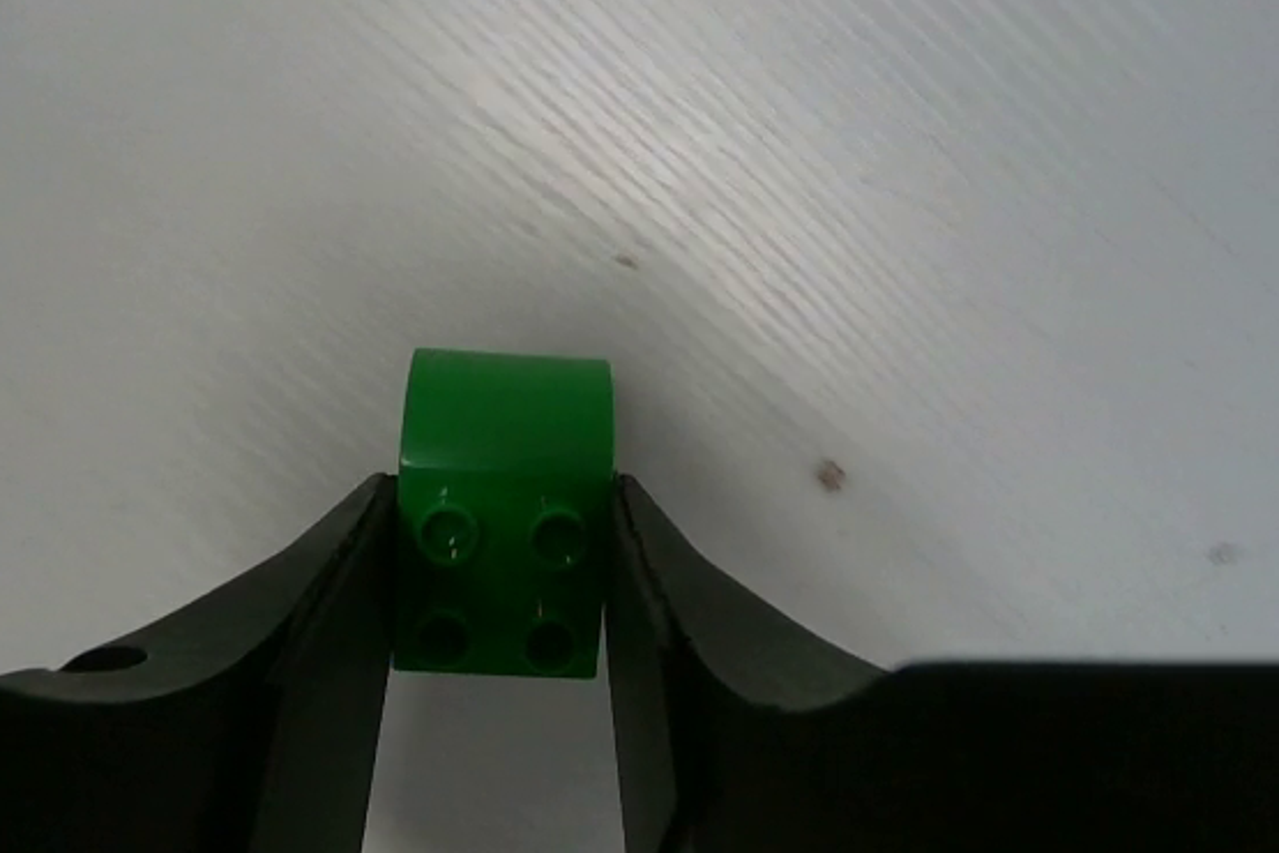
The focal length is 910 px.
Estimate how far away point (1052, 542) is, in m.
0.17
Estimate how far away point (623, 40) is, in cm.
16.4
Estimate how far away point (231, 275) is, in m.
0.17
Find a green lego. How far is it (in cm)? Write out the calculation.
Position in the image: (508, 434)
Edge pixels: (496, 671), (512, 356)
Apparent size = sqrt((512 - 496)^2 + (671 - 356)^2) = 315 px
Actual size ≈ 4.9 cm
Depth = focal length * actual size / apparent size = 910 * 4.9 / 315 = 14.2 cm
